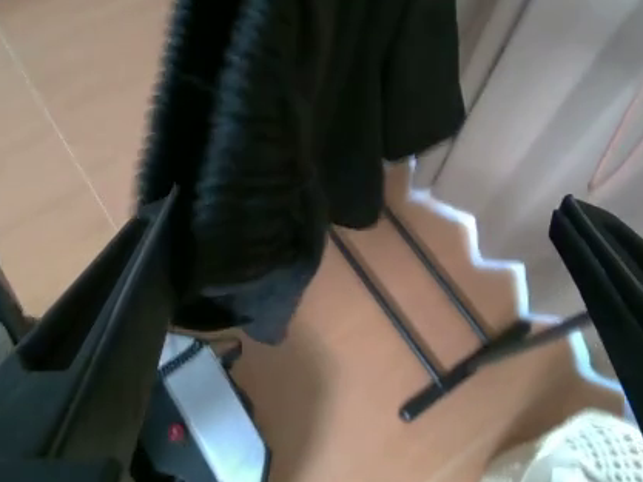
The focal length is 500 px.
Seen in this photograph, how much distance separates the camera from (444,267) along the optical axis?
1.333 meters

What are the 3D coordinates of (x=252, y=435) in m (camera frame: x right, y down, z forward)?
(-0.129, 0.365, 0.946)

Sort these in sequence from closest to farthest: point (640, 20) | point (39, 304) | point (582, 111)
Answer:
1. point (640, 20)
2. point (582, 111)
3. point (39, 304)

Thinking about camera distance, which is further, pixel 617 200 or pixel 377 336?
pixel 377 336

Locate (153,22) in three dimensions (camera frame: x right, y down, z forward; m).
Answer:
(-0.520, -0.683, 1.562)

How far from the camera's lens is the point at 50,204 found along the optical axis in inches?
52.32

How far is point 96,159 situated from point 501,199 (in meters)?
1.079

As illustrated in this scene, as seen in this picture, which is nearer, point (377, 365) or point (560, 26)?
point (560, 26)

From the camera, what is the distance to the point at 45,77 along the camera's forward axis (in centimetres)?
146.7

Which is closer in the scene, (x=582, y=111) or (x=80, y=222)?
(x=582, y=111)

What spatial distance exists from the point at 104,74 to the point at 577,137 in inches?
50.80

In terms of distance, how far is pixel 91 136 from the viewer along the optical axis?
140.8cm

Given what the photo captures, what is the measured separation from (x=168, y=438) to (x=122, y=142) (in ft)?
2.754

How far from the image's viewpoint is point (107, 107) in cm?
144.6

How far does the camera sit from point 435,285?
4.314 feet

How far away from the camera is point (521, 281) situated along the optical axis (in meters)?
1.326

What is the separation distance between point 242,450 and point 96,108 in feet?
3.430

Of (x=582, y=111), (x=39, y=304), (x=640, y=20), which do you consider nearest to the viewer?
(x=640, y=20)

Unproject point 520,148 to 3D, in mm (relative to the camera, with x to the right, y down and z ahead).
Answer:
(436, -203, 1074)

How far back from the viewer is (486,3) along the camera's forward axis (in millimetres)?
891

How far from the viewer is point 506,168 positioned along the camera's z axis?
1.158 m

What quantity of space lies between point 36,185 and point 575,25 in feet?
4.293

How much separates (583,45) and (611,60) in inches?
2.19
